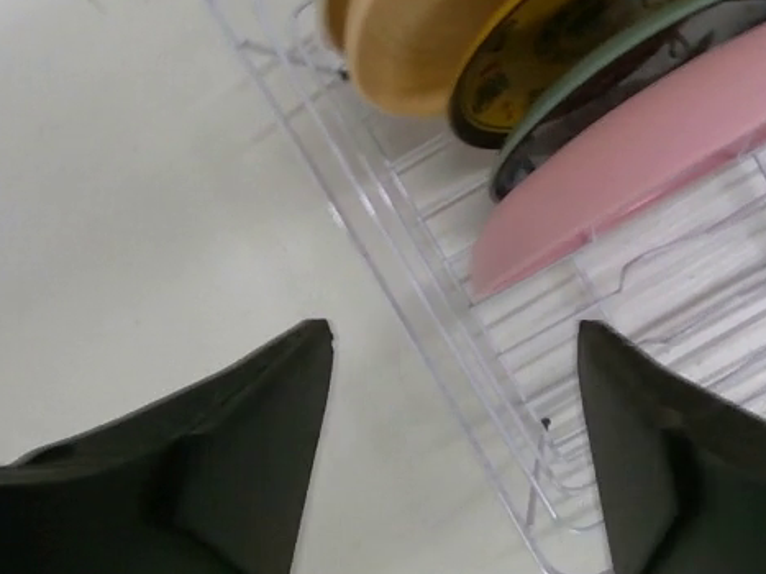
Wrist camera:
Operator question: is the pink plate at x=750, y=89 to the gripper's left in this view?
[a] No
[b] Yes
a
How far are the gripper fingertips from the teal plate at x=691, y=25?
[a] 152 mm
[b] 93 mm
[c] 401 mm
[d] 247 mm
a
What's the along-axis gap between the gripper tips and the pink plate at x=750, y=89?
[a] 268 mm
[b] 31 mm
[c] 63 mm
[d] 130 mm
c
